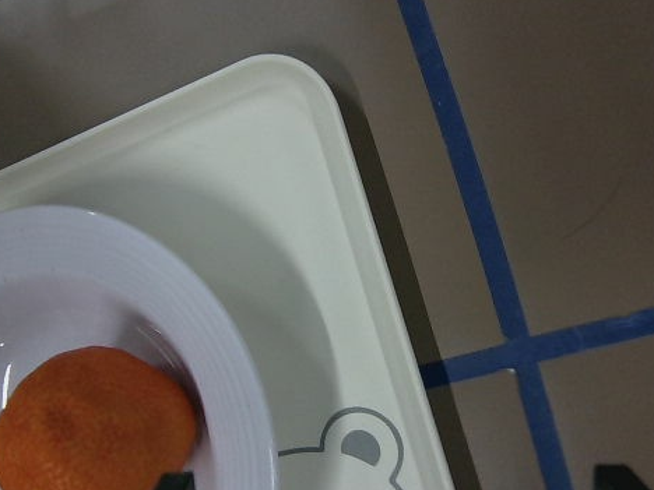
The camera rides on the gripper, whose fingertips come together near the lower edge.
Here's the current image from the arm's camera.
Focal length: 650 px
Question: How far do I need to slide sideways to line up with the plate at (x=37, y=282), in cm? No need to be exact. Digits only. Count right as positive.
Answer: -14

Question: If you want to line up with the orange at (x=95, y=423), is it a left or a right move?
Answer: left

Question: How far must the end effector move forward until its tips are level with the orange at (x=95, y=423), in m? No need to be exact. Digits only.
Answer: 0.07

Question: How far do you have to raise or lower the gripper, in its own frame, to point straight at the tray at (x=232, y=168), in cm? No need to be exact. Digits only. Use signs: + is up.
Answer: 8

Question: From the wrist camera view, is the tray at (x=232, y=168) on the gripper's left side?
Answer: yes

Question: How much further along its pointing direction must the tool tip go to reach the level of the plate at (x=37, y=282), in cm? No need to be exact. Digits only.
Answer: 12

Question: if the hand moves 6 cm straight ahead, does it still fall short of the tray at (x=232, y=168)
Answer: yes

